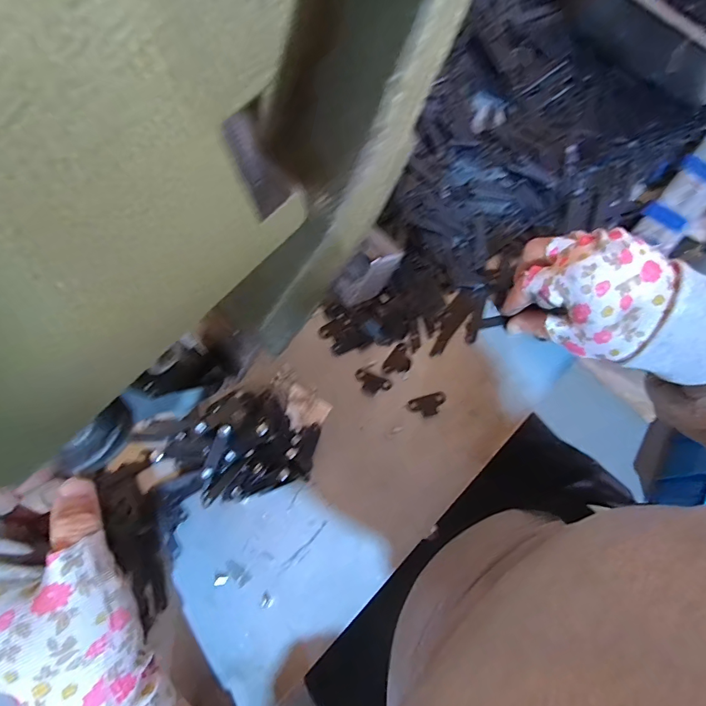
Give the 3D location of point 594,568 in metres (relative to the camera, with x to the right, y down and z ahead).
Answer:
(0.149, 0.133, 0.253)

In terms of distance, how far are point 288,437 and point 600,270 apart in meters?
0.23

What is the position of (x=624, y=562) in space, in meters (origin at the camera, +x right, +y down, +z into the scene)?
(0.162, 0.125, 0.244)

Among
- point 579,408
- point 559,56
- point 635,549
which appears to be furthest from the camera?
point 579,408

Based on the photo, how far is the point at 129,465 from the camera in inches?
12.65

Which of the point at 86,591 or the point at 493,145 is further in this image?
the point at 493,145

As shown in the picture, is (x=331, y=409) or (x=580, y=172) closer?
(x=331, y=409)

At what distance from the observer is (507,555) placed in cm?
34.2

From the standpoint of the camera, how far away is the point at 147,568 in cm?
29.7

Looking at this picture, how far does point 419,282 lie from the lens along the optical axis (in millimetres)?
350

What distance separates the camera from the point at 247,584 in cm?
29.3

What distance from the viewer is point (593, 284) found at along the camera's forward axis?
10.11 inches

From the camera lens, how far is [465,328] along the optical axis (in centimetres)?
34.3

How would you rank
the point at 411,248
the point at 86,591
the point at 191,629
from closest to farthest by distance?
the point at 86,591, the point at 191,629, the point at 411,248

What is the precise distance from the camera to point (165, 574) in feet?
0.97

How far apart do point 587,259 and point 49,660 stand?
0.34 metres

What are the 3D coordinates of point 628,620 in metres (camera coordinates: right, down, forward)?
(0.145, 0.141, 0.213)

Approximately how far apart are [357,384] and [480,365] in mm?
98

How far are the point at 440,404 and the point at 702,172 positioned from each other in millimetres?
289

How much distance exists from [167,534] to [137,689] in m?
0.11

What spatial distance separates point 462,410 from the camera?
1.069 ft

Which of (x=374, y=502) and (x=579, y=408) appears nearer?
(x=374, y=502)

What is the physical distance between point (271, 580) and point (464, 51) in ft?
1.56
